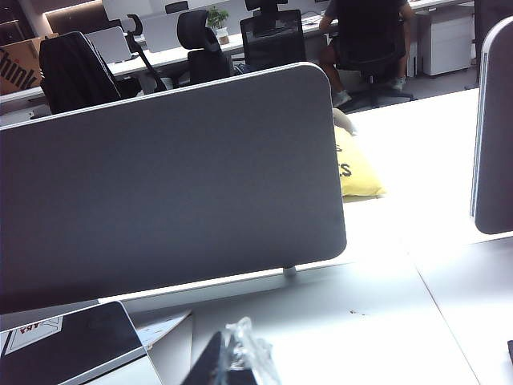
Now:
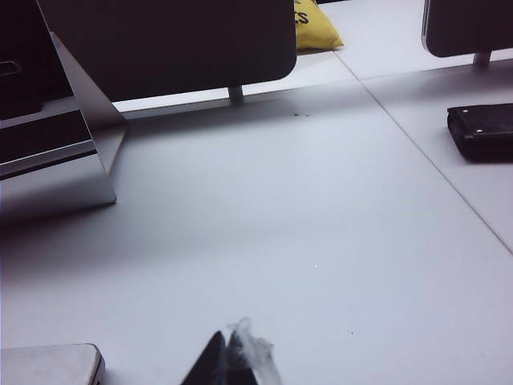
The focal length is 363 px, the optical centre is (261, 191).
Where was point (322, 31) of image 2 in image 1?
[366, 182]
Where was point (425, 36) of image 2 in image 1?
[474, 218]
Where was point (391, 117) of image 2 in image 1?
[448, 325]
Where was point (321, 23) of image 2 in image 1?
[364, 172]
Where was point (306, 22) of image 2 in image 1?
[349, 174]
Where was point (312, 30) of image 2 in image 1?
[355, 182]
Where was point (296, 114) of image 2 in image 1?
[353, 311]
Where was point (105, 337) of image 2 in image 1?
out of view
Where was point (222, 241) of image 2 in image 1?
out of view
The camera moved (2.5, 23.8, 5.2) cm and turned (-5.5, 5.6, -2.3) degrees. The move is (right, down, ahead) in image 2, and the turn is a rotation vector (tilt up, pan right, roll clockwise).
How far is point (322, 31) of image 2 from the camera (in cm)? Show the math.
Match in image 1: (366, 182)
Lens distortion: small
Without the rotation = (366, 182) rotated by (5.5, -5.6, 2.3) degrees = (330, 151)
Parallax in y = 151 - 31 = 120 px
Pixels from centre = 151 - 191 = -40 px
Depth = (focal length * move down - pixels from centre * move ahead) / parallax = (363 * 23.8 - (-40) * 5.2) / 120 = (8639.4 - (-208)) / 120 = 8847.4 / 120 = 73.7 cm
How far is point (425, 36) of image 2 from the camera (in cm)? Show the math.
Match in image 1: (474, 218)
Lens distortion: small
Without the rotation = (474, 218) rotated by (5.5, -5.6, 2.3) degrees = (428, 190)
Parallax in y = 190 - 36 = 154 px
Pixels from centre = 190 - 191 = -1 px
Depth = (focal length * move down - pixels from centre * move ahead) / parallax = (363 * 23.8 - (-1) * 5.2) / 154 = (8639.4 - (-5.2)) / 154 = 8644.6 / 154 = 56.1 cm
